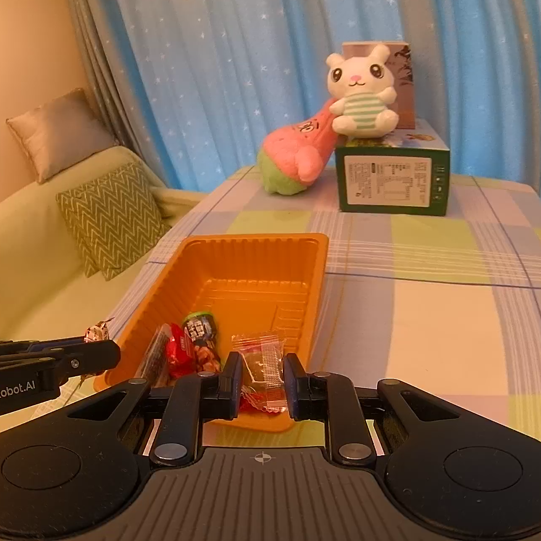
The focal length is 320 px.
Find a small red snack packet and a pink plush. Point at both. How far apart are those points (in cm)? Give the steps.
Small red snack packet: at (180, 346), depth ~ 32.1 cm
Pink plush: at (294, 152), depth ~ 57.8 cm
Offset in the image plane ~ 35.8 cm
Depth offset = 57.8 - 32.1 = 25.7 cm
Total distance = sqrt(offset in the image plane**2 + depth offset**2) = sqrt(35.8**2 + 25.7**2) = 44.1 cm
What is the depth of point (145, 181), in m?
1.239
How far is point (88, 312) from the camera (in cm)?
102.5
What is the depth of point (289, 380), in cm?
10.7
